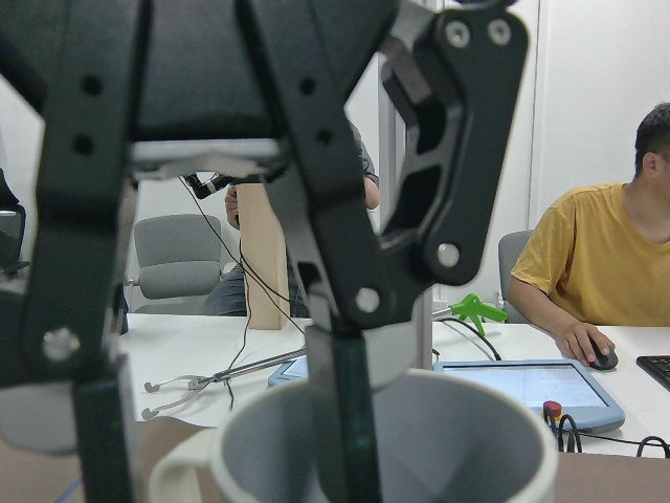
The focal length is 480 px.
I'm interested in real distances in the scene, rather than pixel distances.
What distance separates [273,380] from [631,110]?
2150 mm

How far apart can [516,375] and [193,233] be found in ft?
6.57

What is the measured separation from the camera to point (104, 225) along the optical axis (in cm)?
9.7

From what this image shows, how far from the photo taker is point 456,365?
3.300ft

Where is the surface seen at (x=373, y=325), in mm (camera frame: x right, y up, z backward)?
(9, -18, -117)

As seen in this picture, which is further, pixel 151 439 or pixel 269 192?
pixel 151 439

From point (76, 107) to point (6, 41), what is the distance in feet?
0.06

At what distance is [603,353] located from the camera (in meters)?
1.02

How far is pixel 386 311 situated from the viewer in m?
0.12

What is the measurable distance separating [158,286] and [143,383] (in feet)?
4.96

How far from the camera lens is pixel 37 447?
4.11 inches

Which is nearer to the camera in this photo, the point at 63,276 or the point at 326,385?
the point at 63,276

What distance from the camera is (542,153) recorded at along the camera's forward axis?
2.33 m

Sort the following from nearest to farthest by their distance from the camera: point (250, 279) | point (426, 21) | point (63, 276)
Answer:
1. point (63, 276)
2. point (426, 21)
3. point (250, 279)

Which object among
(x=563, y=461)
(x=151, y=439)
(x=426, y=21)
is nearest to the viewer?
(x=426, y=21)

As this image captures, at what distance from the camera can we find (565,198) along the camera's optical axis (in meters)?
1.34

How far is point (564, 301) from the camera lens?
1.37m

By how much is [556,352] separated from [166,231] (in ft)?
6.64

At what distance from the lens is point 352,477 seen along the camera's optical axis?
0.364 feet

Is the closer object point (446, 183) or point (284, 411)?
point (446, 183)

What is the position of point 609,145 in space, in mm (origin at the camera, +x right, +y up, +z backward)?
(1291, 494, -2282)

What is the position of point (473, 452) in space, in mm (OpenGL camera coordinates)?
(41, -61, -145)
